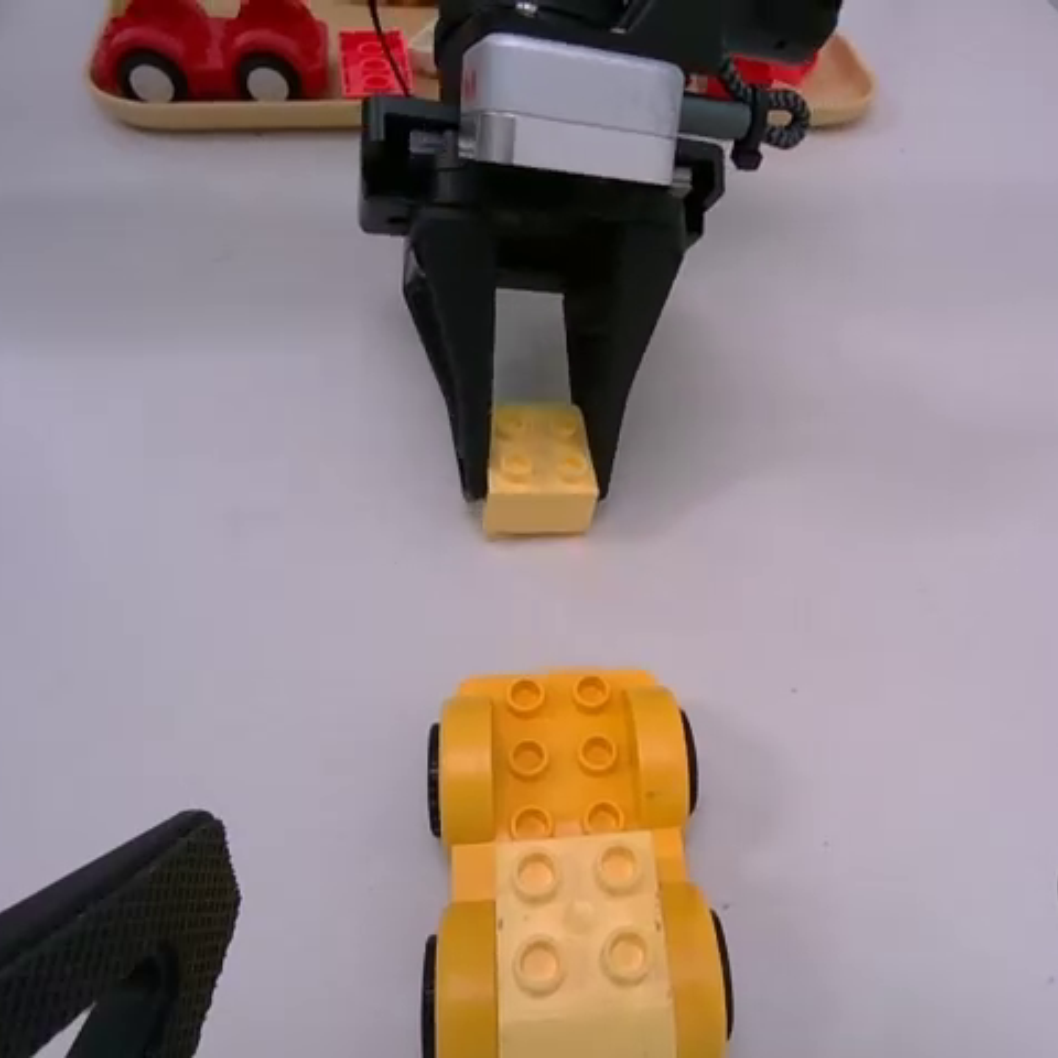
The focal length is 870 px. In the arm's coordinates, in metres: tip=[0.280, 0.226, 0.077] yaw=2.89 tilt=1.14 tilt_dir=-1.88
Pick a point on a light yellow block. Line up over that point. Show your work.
Light yellow block: at (585, 937)
Where the gripper would land: (598, 1006)
Gap right in the image ≈ -0.003 m
Gap up in the image ≈ 0.012 m
Image right, in the arm's axes = (cos(yaw), sin(yaw)) = (cos(2.89), sin(2.89)) = (-0.969, 0.249)
Image up, in the arm's axes = (-sin(yaw), cos(yaw)) = (-0.249, -0.969)
Move = gap right × image right + gap up × image up = -0.003 × (-0.969, 0.249) + 0.012 × (-0.249, -0.969) = (0.000, -0.012) m
Goal = tip + move = (0.280, 0.226) + (0.000, -0.012) = (0.280, 0.214) m
Length of the move = √(0.000² + (-0.012)²) = 0.012 m
Lined up to begin with (within 0.02 m)? 0.012 < 0.02, so yes
